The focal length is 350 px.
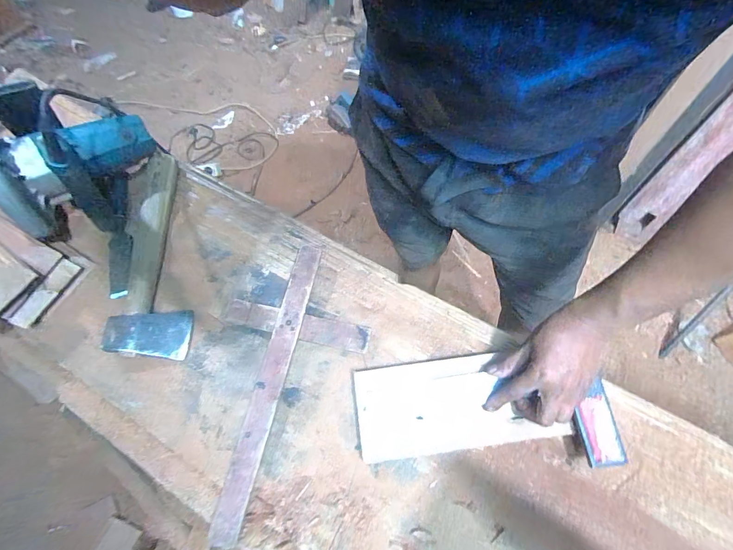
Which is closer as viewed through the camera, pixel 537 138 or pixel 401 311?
pixel 537 138

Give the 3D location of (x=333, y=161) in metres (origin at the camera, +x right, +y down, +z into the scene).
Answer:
(-0.139, -0.483, 1.510)

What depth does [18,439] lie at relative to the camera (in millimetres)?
1043

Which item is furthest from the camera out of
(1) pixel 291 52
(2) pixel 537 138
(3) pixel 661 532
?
(1) pixel 291 52

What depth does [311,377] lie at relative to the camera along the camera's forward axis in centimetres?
50.2

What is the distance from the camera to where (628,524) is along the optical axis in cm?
42.4

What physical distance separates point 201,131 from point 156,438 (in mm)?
1611

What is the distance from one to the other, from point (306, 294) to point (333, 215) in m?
0.873

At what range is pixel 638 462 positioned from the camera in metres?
0.452

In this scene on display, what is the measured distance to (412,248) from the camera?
27.33 inches

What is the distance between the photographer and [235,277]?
56.7 centimetres

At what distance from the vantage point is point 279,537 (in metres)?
0.435

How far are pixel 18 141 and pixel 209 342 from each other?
38.0 cm

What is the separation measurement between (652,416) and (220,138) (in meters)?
1.825

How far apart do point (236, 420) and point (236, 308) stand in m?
0.160

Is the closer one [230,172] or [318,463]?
[318,463]

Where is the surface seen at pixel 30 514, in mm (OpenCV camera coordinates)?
(-1017, 725, 1072)

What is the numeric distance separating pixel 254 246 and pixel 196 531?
517mm

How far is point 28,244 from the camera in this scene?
52.3 cm

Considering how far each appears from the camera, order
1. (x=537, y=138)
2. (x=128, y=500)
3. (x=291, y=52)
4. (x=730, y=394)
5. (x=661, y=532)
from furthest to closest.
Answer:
1. (x=291, y=52)
2. (x=128, y=500)
3. (x=730, y=394)
4. (x=661, y=532)
5. (x=537, y=138)

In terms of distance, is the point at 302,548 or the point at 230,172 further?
the point at 230,172

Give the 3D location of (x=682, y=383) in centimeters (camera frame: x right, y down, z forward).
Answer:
(93.5, 32.0, 104.6)

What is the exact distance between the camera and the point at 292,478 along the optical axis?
45.8cm
